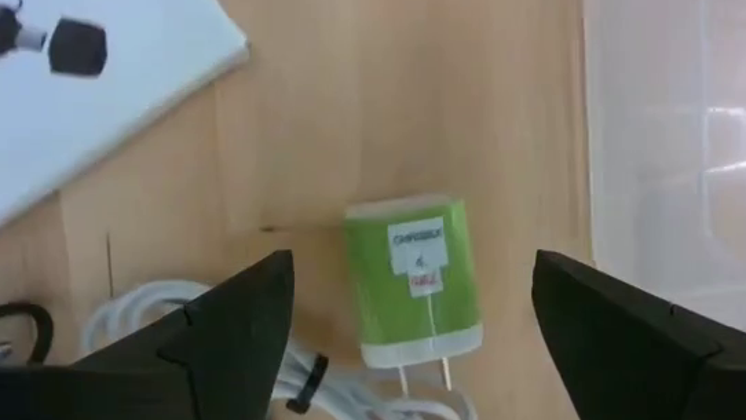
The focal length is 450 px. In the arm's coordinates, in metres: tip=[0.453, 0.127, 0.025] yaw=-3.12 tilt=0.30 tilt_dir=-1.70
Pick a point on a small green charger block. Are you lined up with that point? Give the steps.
Small green charger block: pixel (410, 282)
Where the gripper would land: (418, 265)
Offset right in the picture ~ -0.002 m
Offset up in the picture ~ -0.005 m
Picture right, in the arm's axes = (cos(yaw), sin(yaw)) = (cos(-3.12), sin(-3.12)) = (-1.000, -0.022)
Picture up, in the arm's axes = (-sin(yaw), cos(yaw)) = (0.022, -1.000)
Move = offset right * picture right + offset up * picture up = -0.002 * (-1.000, -0.022) + (-0.005) * (0.022, -1.000) = (0.002, 0.005) m
Goal = tip + move = (0.453, 0.127) + (0.002, 0.005) = (0.455, 0.132) m
Distance to move = sqrt(0.002**2 + 0.005**2) = 0.005 m
Lined up (within 0.02 m)? 0.005 < 0.02, so yes
